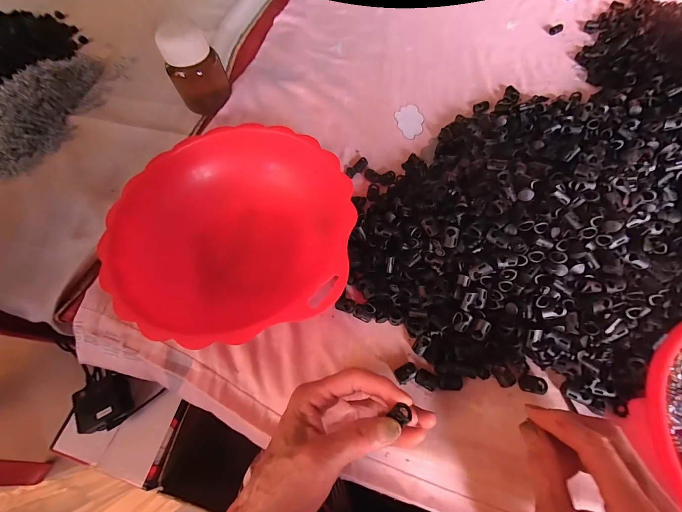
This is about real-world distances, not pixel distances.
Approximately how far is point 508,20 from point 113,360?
0.780 m

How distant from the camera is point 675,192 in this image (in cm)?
32.4

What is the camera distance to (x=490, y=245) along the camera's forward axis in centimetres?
27.4

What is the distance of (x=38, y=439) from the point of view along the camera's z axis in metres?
0.948

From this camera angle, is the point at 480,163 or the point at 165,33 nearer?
the point at 480,163

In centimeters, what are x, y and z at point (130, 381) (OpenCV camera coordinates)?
(-41.0, 24.5, 58.5)

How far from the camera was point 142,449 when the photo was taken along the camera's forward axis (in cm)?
55.5

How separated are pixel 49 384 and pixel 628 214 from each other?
4.583 ft

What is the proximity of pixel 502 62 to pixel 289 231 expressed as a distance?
1.435 ft

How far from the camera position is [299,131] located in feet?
1.450

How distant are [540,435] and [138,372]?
376 mm

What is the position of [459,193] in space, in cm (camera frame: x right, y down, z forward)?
(12.1, -6.4, 30.8)

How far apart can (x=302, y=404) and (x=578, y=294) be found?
25.7 cm

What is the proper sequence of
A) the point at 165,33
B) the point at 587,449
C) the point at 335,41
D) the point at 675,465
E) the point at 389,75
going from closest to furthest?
the point at 587,449 → the point at 675,465 → the point at 165,33 → the point at 389,75 → the point at 335,41

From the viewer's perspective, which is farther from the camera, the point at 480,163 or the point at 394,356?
the point at 480,163

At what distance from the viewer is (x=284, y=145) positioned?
328mm

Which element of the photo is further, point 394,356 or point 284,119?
point 284,119

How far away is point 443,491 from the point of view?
250 millimetres

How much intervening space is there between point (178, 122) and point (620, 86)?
62.6 cm

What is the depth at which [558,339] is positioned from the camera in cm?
25.6

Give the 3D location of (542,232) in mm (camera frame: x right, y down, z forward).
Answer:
(179, -21, 266)

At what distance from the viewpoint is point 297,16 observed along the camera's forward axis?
569 millimetres

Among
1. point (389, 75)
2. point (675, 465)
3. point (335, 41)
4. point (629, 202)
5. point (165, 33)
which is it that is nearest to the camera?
point (675, 465)
